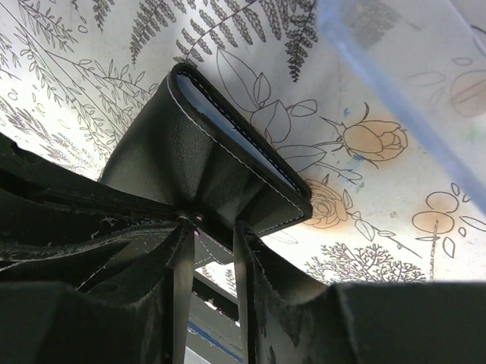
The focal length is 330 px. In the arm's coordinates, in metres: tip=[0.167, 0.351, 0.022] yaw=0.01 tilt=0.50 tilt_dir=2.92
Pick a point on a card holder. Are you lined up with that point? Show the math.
Card holder: at (192, 161)
Going straight down, the gripper lands at: (217, 219)
Error right in the image ≈ -0.011 m
Error up in the image ≈ 0.032 m
Image right, in the arm's axes = (cos(yaw), sin(yaw)) = (cos(0.01), sin(0.01)) = (1.000, 0.010)
Image up, in the arm's axes = (-sin(yaw), cos(yaw)) = (-0.010, 1.000)
Move = error right · image right + error up · image up = -0.011 · (1.000, 0.010) + 0.032 · (-0.010, 1.000) = (-0.011, 0.032) m
New position = tip + move = (0.167, 0.351) + (-0.011, 0.032) = (0.156, 0.383) m
Length of the move = √((-0.011)² + 0.032²) = 0.034 m
Lined up (within 0.02 m)? 0.034 ≥ 0.02, so no
